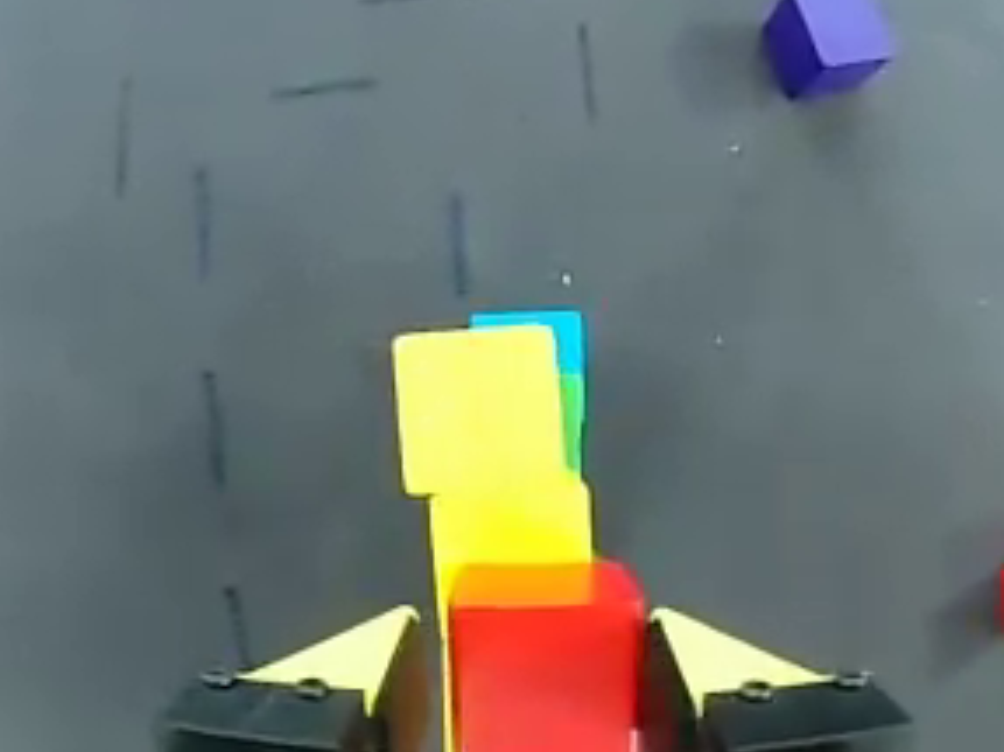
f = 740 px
From this photo, how wide is the yellow cube at (477, 393)? Measure in inches.
About 1.2 inches.
what is distance of the yellow cube at (477, 393) to the camera
Measure in inches.
About 5.4 inches.
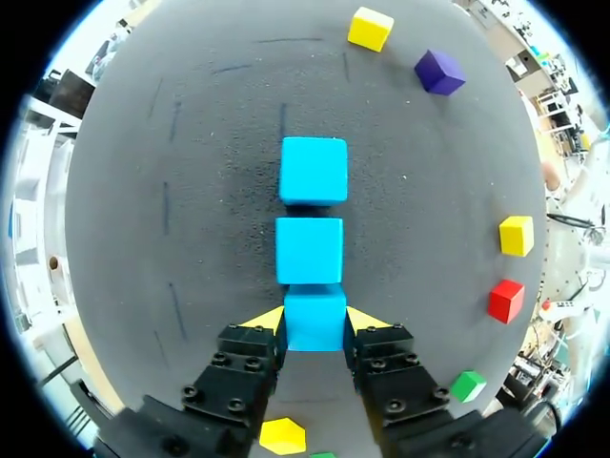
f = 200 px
From this photo, how wide is the blue cube at (315, 162)? Measure in inches.
About 1.2 inches.
what is distance of the blue cube at (315, 162) to the camera
Measure in inches.
About 3.4 inches.
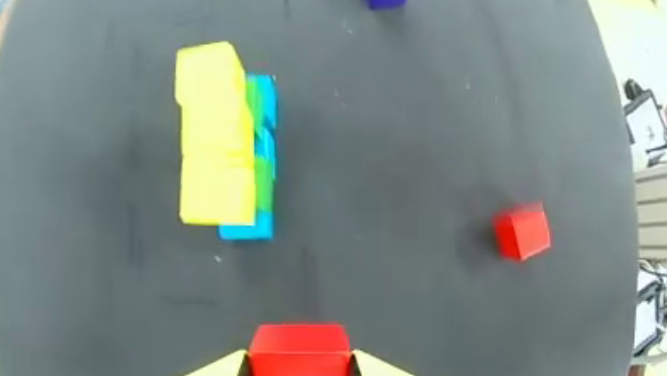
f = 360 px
what is distance of the red cube at (522, 229) to the camera
Measure in inches.
About 8.5 inches.
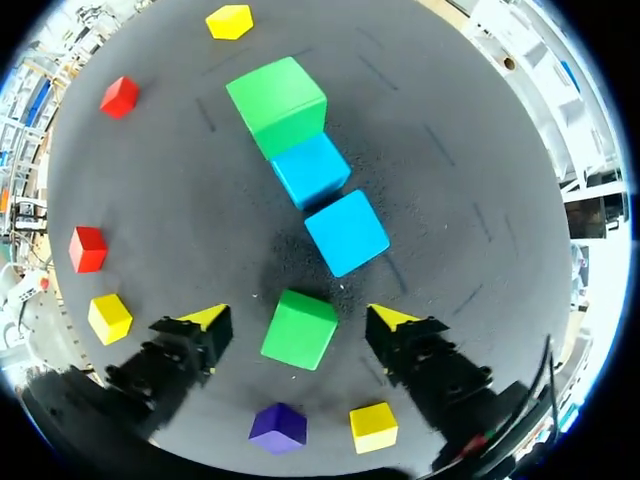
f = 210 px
what is distance of the blue cube at (347, 232) to the camera
Measure in inches.
About 3.6 inches.
